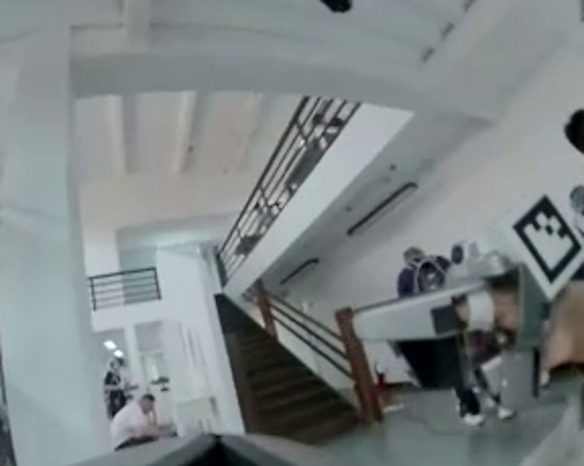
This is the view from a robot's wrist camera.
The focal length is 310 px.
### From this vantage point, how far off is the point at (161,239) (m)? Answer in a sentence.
From the viewpoint of this photo, the point at (161,239) is 6.13 m away.

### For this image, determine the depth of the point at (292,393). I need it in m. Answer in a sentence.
Relative to the camera, the point at (292,393) sits at a depth of 3.23 m.

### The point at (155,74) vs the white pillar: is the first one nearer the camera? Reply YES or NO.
NO.

